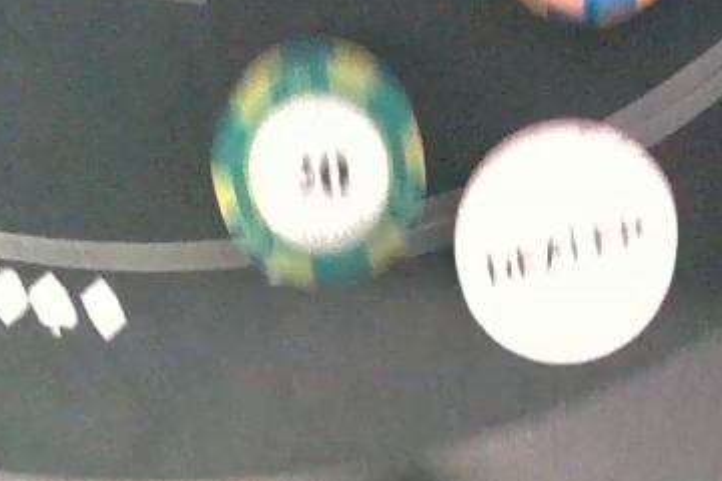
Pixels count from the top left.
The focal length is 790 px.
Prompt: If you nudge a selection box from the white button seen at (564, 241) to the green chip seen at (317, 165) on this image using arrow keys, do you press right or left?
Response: left

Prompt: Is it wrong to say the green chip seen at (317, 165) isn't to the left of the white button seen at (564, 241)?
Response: yes

